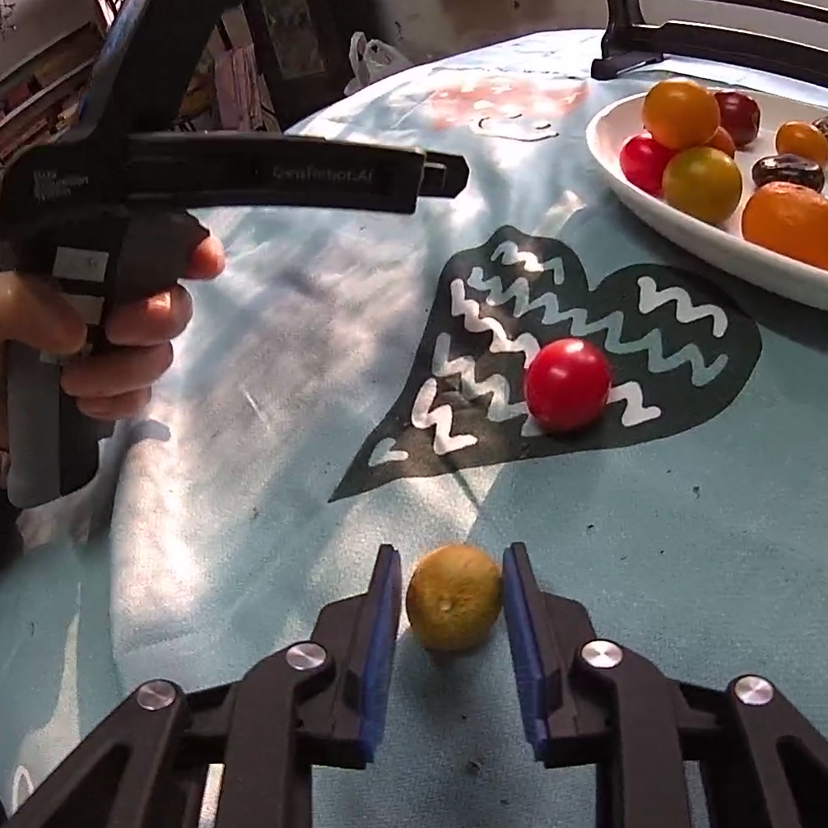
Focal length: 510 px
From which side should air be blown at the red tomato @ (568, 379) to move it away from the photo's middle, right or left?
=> left
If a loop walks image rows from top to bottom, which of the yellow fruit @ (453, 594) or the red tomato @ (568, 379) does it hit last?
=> the yellow fruit
